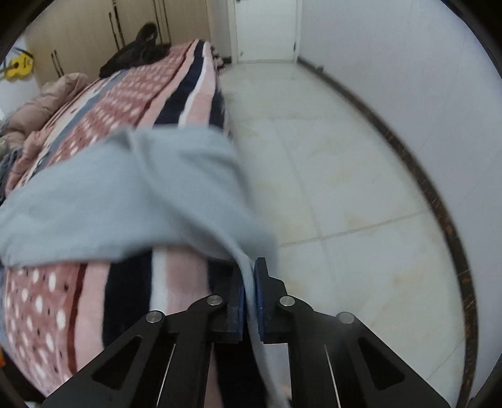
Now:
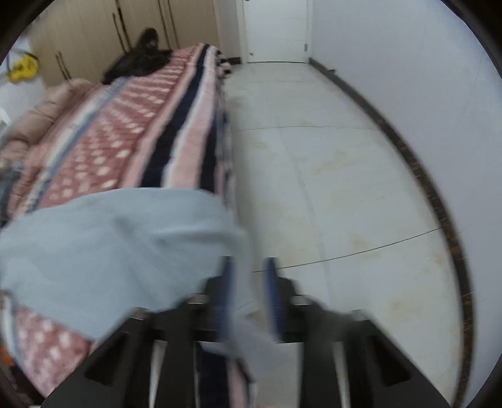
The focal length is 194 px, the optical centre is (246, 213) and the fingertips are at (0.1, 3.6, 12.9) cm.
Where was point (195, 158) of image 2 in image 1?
[206, 109]
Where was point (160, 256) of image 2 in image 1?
[185, 167]
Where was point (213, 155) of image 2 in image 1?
[220, 113]
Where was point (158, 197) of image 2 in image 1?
[177, 132]
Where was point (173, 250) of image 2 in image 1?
[196, 163]
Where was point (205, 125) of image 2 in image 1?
[210, 92]
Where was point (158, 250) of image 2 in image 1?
[184, 162]
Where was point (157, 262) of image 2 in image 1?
[183, 172]
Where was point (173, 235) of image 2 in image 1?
[195, 153]
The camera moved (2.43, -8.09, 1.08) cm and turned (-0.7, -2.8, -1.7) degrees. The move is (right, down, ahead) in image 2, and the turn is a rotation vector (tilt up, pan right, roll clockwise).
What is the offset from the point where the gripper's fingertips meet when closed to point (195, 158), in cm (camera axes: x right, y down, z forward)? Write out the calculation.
Match in image 1: (206, 109)
Lens distortion: too large to triangulate
Depth by eye ≈ 22.9 cm
Right of the camera ≈ -6.3 cm
Down from the camera ≈ -7.0 cm
From the fingertips = (right, down, depth) - fingertips = (-6.3, -7.0, 22.9) - (0.1, 3.6, 12.9) = (-6.4, -10.6, 10.0) cm
Between the fingers? no
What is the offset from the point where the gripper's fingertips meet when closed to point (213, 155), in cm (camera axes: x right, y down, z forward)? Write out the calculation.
Match in image 1: (220, 113)
Lens distortion: too large to triangulate
Depth by eye ≈ 26.0 cm
Right of the camera ≈ -4.6 cm
Down from the camera ≈ -8.1 cm
From the fingertips = (right, down, depth) - fingertips = (-4.6, -8.1, 26.0) - (0.1, 3.6, 12.9) = (-4.7, -11.7, 13.1) cm
Between the fingers? no
